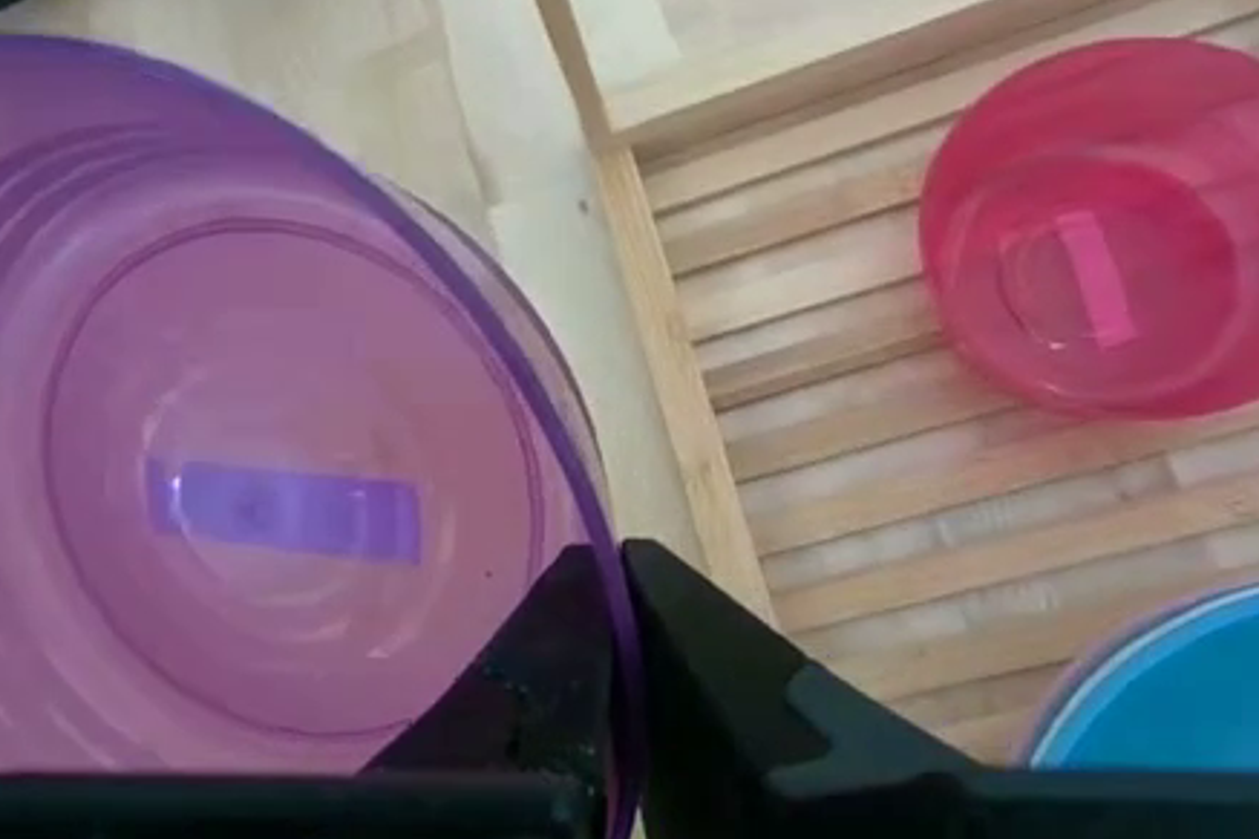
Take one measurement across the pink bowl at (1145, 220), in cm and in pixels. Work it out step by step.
True size ≈ 11.6 cm
Edges: (1152, 38), (1152, 419)
Size in pixels = 419 - 38 = 381 px
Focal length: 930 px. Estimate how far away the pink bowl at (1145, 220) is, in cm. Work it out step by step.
Distance from the camera = focal length × true size / size in pixels = 930 × 11.6 / 381 = 28.3 cm
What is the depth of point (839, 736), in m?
0.061
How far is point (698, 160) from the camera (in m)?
0.357
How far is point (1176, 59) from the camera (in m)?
0.279
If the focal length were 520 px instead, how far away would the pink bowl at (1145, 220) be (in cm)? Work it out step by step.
Distance from the camera = focal length × true size / size in pixels = 520 × 11.6 / 381 = 15.8 cm
